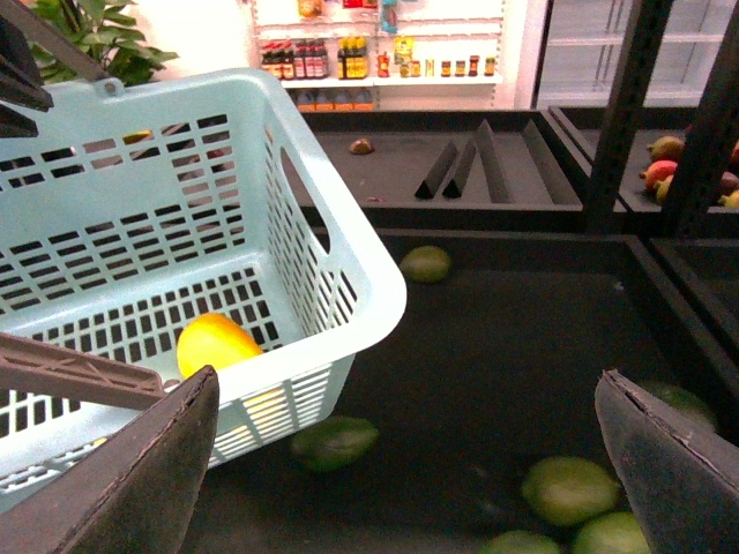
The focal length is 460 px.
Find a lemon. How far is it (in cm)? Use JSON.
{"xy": [211, 341], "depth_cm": 36.9}
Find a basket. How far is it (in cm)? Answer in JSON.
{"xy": [150, 210], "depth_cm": 42.2}
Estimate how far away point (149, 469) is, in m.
0.072
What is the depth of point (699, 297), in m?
0.668
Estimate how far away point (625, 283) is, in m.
0.786
